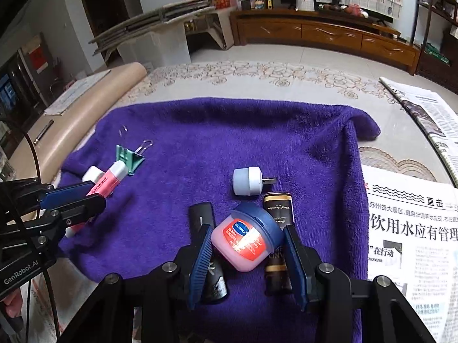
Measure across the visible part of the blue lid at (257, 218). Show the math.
Real size ≈ 3.4 cm
Opposite edges: (241, 202), (282, 241)
Size in pixels = √((282 − 241)² + (241 − 202)²) = 57 px
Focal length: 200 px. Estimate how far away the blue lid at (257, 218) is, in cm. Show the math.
Depth = focal length × real size ÷ size in pixels = 200 × 3.4 ÷ 57 = 11.9 cm
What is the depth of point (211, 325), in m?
0.111
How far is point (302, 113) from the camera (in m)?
0.191
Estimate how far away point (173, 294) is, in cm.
6.4
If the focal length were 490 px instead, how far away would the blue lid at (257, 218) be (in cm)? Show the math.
Depth = focal length × real size ÷ size in pixels = 490 × 3.4 ÷ 57 = 29.2 cm
